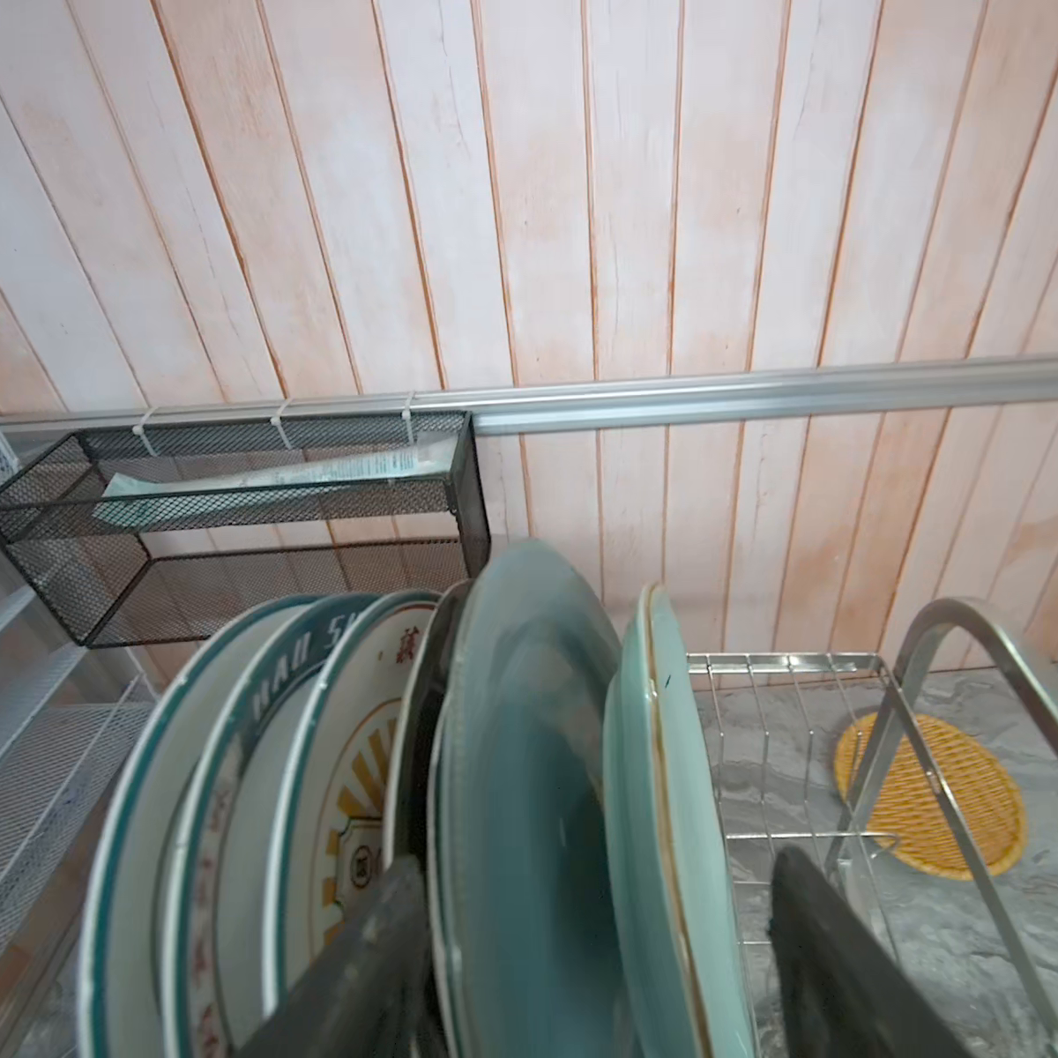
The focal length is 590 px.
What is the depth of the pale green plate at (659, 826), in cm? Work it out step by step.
Real span ~ 3.0 cm
Edge pixels: (609, 836), (719, 819)
Span in the image = sqrt((719 - 609)**2 + (836 - 819)**2) = 111 px
Distance = focal length * real span / span in the image = 590 * 3.0 / 111 = 15.9 cm
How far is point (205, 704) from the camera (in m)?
0.174
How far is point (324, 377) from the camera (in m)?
0.530
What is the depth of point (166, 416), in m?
0.508
